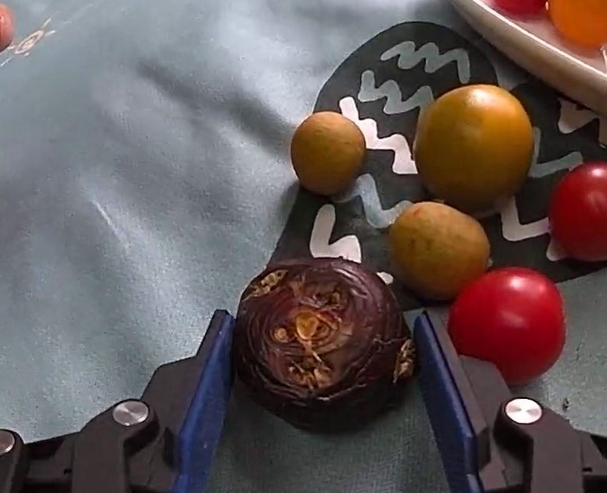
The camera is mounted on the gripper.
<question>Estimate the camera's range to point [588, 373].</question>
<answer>The range from the camera to point [588, 373] is 11.4 cm.</answer>
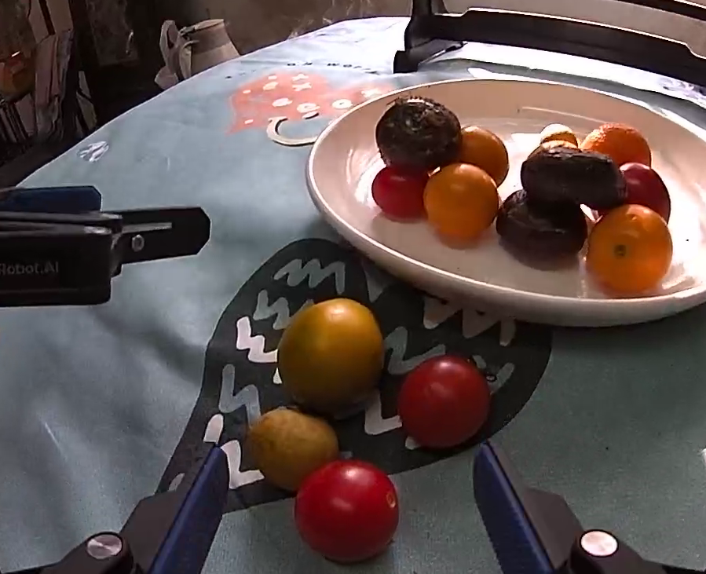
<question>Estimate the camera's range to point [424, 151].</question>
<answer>The range from the camera to point [424, 151] is 21.9 cm.</answer>
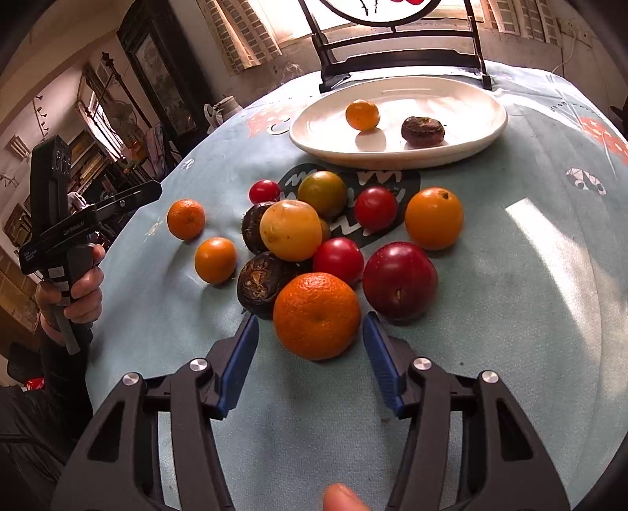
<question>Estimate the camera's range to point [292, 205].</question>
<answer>The range from the camera to point [292, 205] is 13.5 cm.</answer>
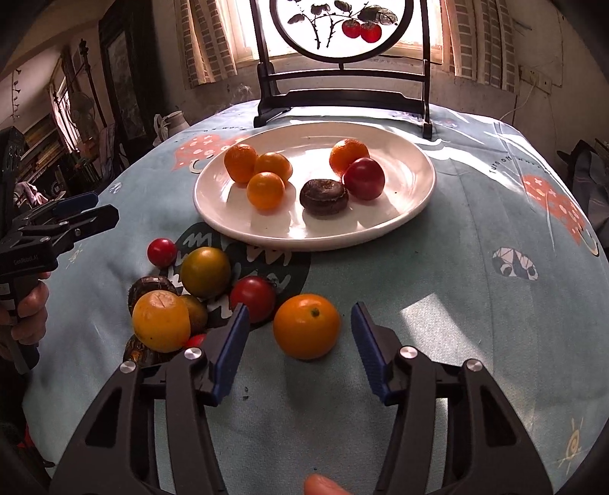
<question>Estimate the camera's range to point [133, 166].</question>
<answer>The range from the camera to point [133, 166] is 39.4 cm.</answer>
